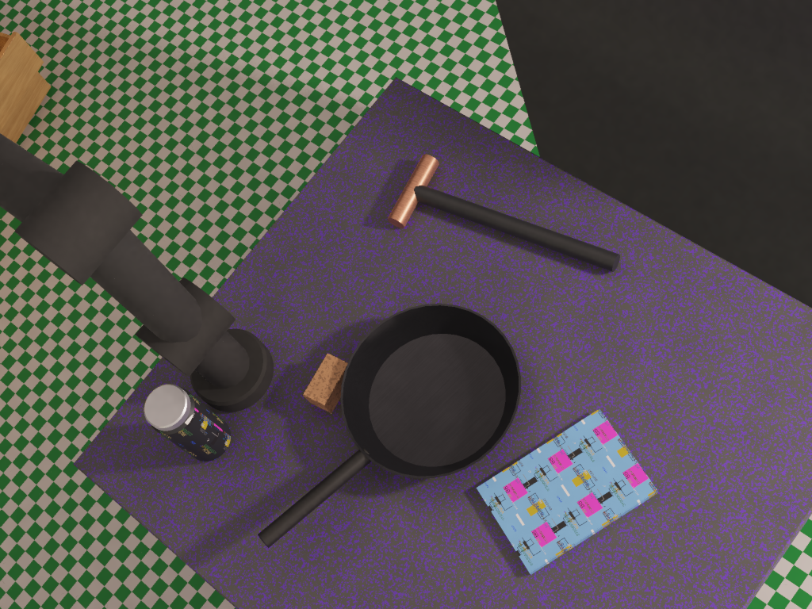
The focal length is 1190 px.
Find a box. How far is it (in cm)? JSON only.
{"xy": [327, 384], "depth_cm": 158.6}
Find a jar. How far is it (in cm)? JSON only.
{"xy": [187, 423], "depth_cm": 150.6}
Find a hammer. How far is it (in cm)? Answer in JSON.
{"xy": [491, 218], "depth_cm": 163.7}
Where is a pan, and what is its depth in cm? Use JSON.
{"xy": [420, 400], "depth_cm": 157.7}
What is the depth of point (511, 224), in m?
1.624
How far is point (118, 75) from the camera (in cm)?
280.2
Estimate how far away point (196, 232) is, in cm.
256.7
